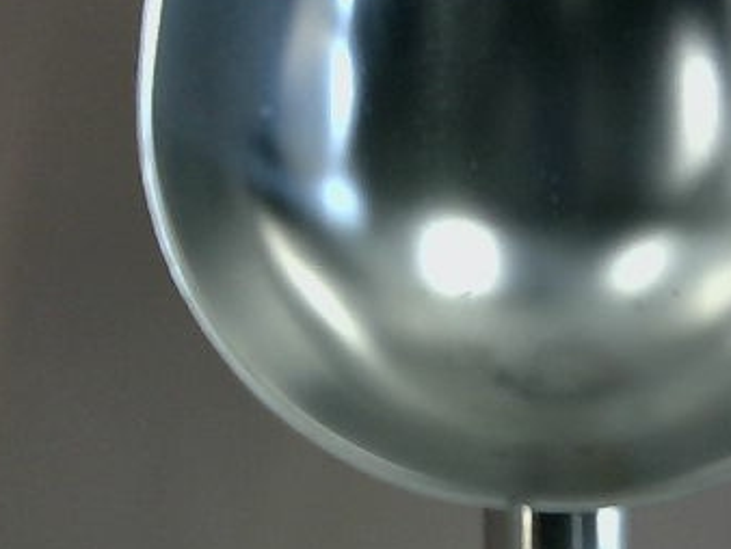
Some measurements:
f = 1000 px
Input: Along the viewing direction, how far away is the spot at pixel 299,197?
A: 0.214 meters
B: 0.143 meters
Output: B
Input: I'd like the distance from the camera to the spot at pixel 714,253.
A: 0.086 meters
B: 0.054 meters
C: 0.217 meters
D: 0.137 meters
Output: D
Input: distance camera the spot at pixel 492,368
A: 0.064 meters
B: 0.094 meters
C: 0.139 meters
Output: C
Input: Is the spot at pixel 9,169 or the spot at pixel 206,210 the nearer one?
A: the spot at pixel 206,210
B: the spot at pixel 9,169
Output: A
